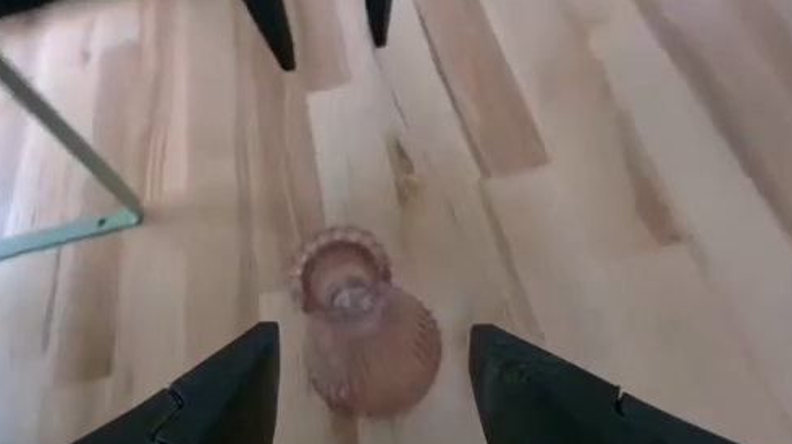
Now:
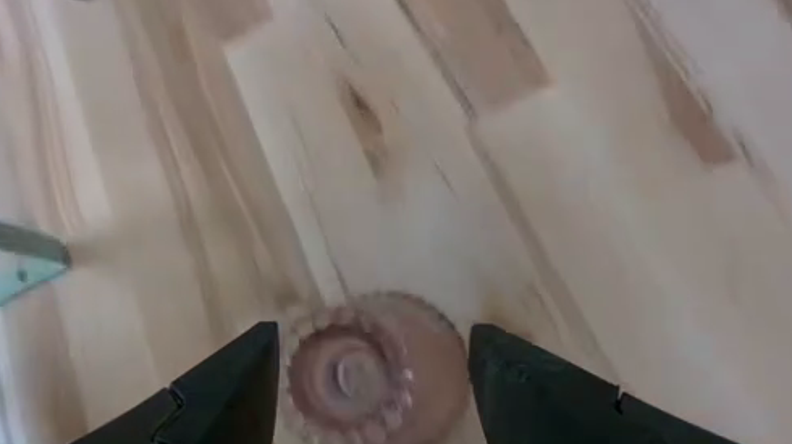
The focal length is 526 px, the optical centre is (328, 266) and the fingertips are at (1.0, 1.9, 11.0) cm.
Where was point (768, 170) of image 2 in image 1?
[705, 256]
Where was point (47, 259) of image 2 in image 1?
[128, 208]
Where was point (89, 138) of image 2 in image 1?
[186, 137]
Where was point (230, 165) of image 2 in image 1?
[289, 176]
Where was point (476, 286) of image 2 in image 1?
[461, 296]
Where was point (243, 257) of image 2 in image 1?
[280, 248]
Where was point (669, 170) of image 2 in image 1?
[629, 242]
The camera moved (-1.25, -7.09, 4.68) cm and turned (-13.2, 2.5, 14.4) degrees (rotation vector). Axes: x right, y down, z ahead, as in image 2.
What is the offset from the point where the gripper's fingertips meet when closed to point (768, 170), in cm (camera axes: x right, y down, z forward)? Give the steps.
Same point in image 1: (705, 256)
Lens distortion: small
With the camera's turn undone = (705, 256) rotated by (13.2, -2.5, -14.4) degrees = (660, 41)
Shift in y = 41 − 170 = -129 px
Pixels from centre = 41 − 266 = -225 px
Depth = (focal length × move down − pixels from centre × move ahead) / shift = (526 × (-7.09) − (-225) × 4.68) / (-129) = (-3729.34 − (-1053)) / (-129) = -2676.34 / (-129) = 20.7 cm
Right of the camera ≈ 17.6 cm
Down from the camera ≈ -3.9 cm
From the fingertips = (right, down, depth) − fingertips = (17.6, -3.9, 20.7) − (1.0, 1.9, 11.0) = (16.6, -5.8, 9.7) cm
Between the fingers? no
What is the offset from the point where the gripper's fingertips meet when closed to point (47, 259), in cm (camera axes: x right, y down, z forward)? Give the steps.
Same point in image 1: (128, 208)
Lens distortion: small
With the camera's turn undone = (128, 208) rotated by (13.2, -2.5, -14.4) degrees = (68, 138)
Shift in y = 138 − 259 = -121 px
Pixels from centre = 138 − 266 = -128 px
Depth = (focal length × move down − pixels from centre × move ahead) / shift = (526 × (-7.09) − (-128) × 4.68) / (-121) = (-3729.34 − (-599.04)) / (-121) = -3130.3 / (-121) = 25.9 cm
Right of the camera ≈ -14.0 cm
Down from the camera ≈ -0.4 cm
From the fingertips = (right, down, depth) − fingertips = (-14.0, -0.4, 25.9) − (1.0, 1.9, 11.0) = (-15.0, -2.3, 14.9) cm
Between the fingers? no
